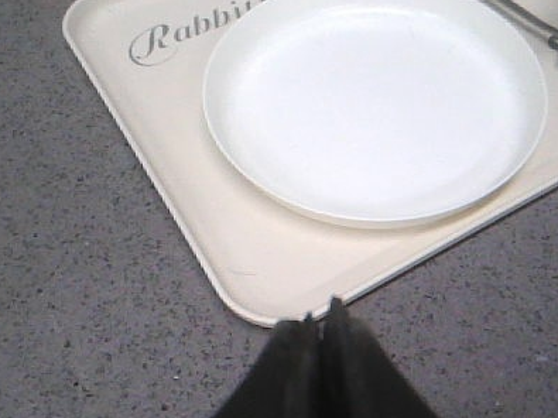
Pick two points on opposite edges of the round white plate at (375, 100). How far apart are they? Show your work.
Physical size ≈ 18.1 cm
Edge pixels: (204, 101), (545, 101)
Size in the image = 545 - 204 = 341 px
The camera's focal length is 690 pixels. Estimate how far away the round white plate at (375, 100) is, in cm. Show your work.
Depth = focal length * physical size / size in the image = 690 * 18.1 / 341 = 36.6 cm
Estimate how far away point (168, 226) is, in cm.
34.5
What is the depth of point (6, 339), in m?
0.310
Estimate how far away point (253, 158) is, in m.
0.359
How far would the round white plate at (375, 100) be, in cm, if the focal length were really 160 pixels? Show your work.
Depth = focal length * physical size / size in the image = 160 * 18.1 / 341 = 8.5 cm
